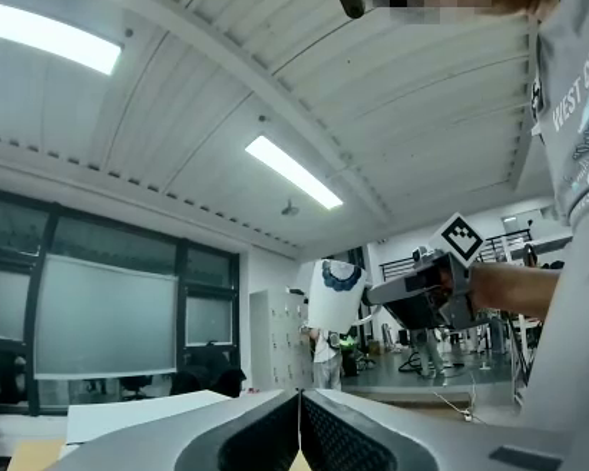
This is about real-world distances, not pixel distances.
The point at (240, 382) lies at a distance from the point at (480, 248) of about 5.6 ft.
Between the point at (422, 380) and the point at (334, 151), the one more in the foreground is the point at (334, 151).
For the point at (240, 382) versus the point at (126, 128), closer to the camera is the point at (240, 382).
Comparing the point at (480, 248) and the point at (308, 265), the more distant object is the point at (308, 265).
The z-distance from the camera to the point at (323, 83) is 5.1 ft.
